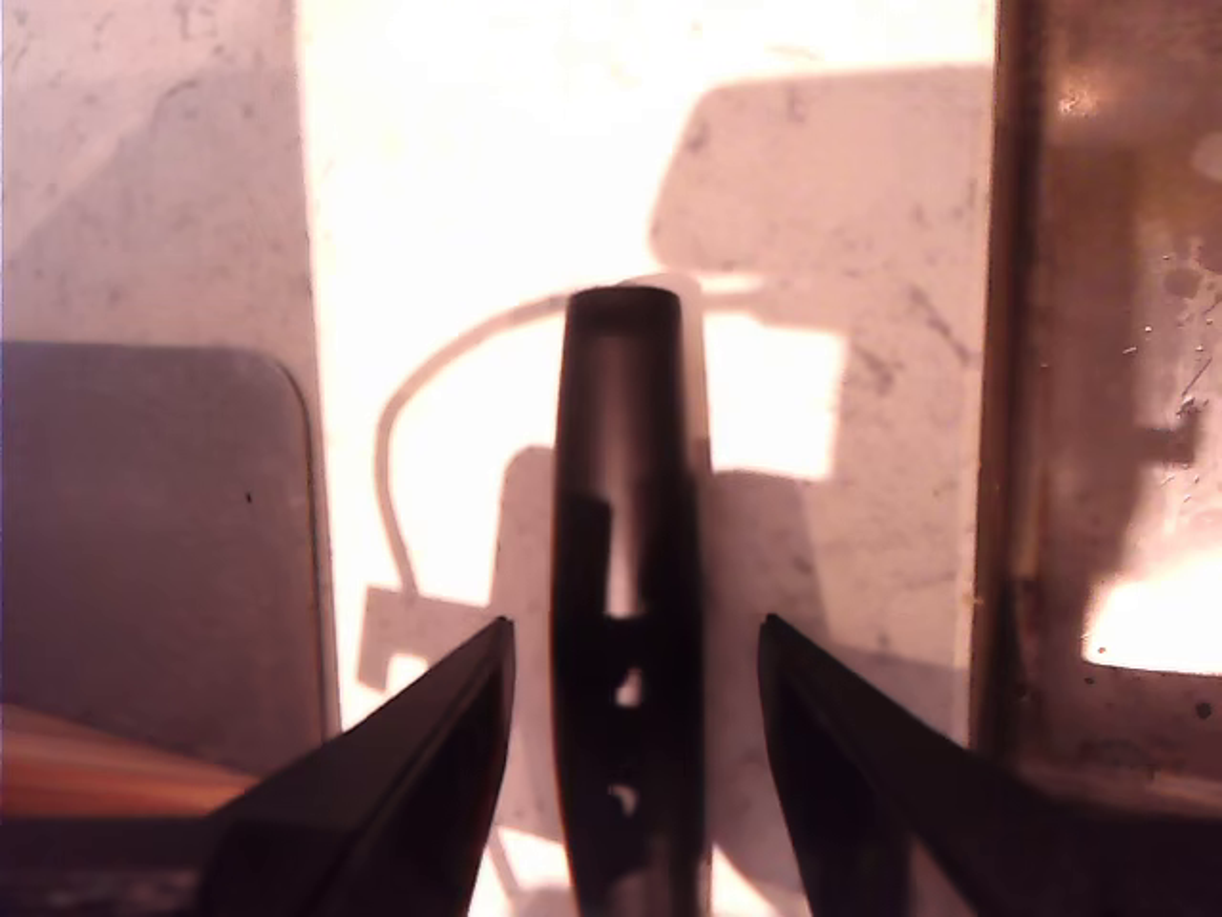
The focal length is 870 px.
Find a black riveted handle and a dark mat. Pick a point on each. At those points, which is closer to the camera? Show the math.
Black riveted handle: pixel (625, 480), depth ≈ 12.2 cm
Dark mat: pixel (155, 537), depth ≈ 18.5 cm
Depths: 12.2 < 18.5
Closer: black riveted handle
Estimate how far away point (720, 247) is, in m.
0.138
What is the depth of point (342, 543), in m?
0.165
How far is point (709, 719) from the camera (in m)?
0.134
